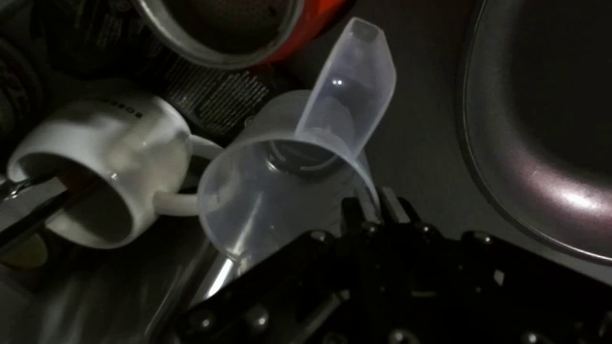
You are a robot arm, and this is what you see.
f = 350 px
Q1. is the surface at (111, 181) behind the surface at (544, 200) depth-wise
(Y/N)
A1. N

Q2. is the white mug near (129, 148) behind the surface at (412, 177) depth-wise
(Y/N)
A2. N

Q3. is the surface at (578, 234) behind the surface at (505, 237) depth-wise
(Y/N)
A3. N

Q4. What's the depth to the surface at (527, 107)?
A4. 0.240m

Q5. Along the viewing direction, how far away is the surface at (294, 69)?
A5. 0.261m

